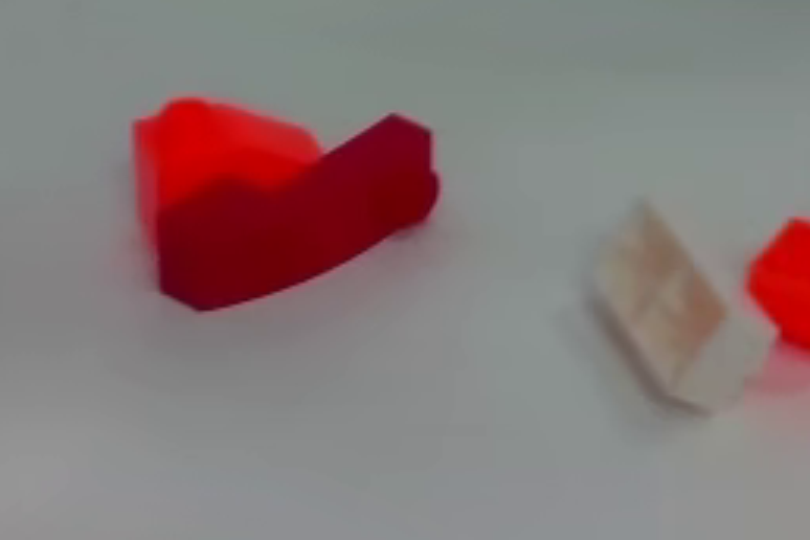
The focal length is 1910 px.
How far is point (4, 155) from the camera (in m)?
0.345
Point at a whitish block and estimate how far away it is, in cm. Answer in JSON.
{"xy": [692, 324], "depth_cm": 27.4}
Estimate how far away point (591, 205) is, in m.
0.321
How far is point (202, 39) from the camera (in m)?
0.380
